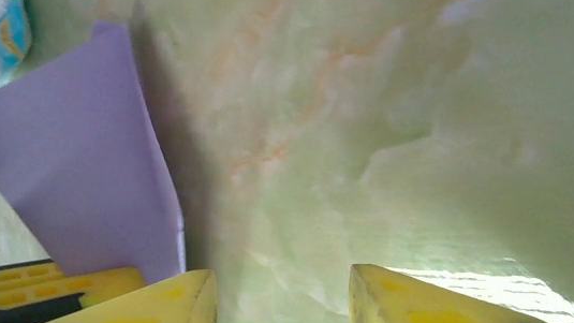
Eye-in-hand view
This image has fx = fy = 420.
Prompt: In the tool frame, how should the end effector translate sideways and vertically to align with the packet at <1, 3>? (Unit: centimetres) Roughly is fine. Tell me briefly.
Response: You'd move 17 centimeters left and 3 centimeters up.

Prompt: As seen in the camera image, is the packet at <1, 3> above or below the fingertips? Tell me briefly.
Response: The packet at <1, 3> appears above the fingertips in the camera image.

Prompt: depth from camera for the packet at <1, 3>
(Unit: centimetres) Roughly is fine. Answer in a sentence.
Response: Relative to the camera, the packet at <1, 3> sits at a depth of 25 centimeters.

